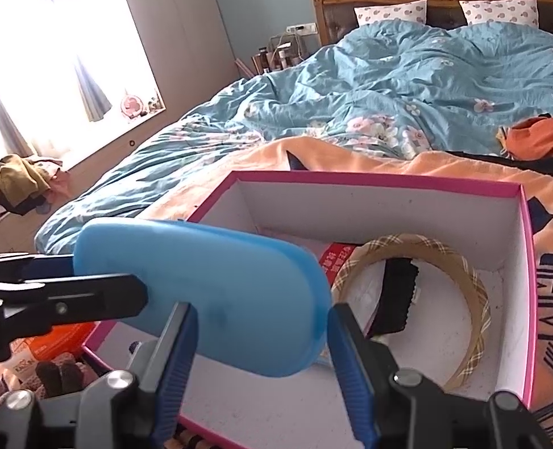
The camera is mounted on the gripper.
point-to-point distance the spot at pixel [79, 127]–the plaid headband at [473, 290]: 2.61 m
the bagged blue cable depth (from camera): not in this picture
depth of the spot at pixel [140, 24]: 2.05 m
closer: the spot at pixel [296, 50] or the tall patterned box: no tall patterned box in this image
